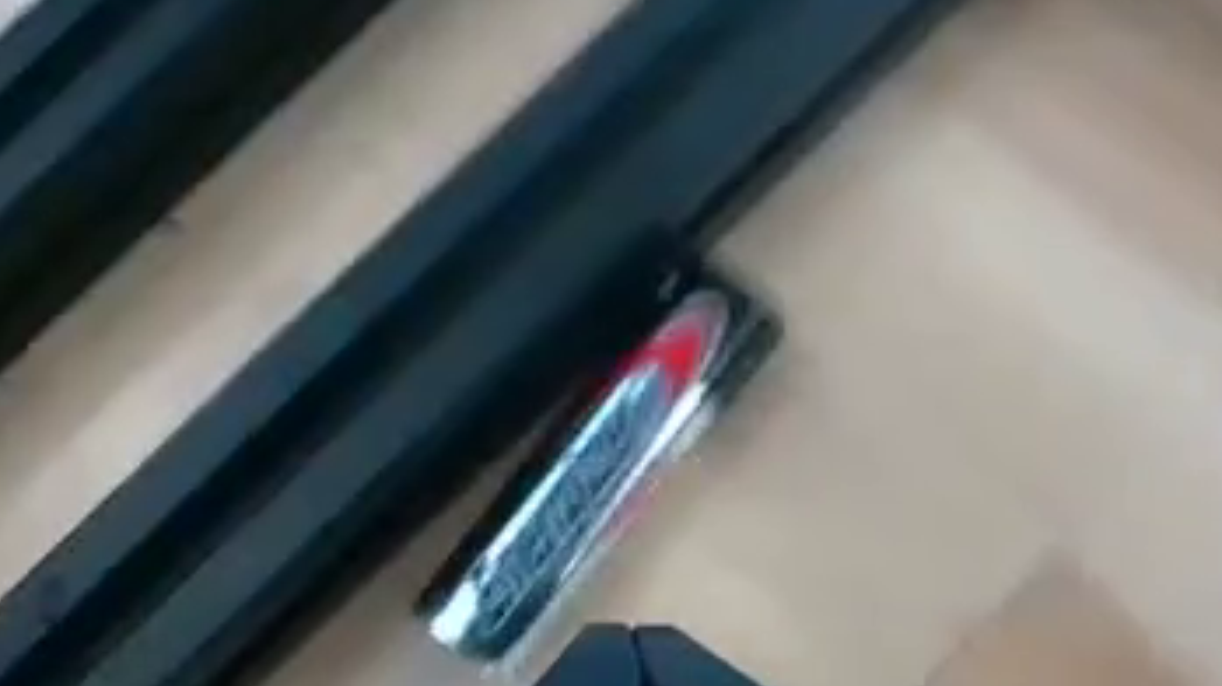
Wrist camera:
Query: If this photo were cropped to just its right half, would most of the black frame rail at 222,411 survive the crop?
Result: no
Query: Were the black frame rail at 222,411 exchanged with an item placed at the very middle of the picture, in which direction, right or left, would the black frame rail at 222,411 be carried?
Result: right
